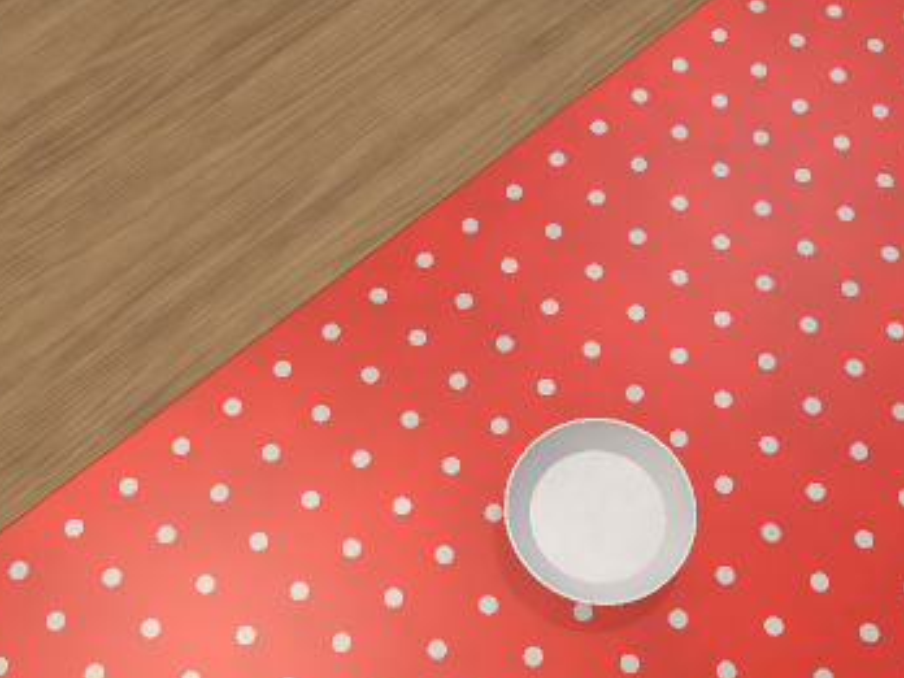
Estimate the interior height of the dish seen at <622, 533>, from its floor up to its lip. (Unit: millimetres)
11
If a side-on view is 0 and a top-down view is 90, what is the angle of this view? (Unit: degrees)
67
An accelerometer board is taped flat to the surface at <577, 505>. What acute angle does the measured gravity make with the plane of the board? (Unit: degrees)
90
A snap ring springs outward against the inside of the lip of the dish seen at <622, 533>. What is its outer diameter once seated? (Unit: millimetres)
80
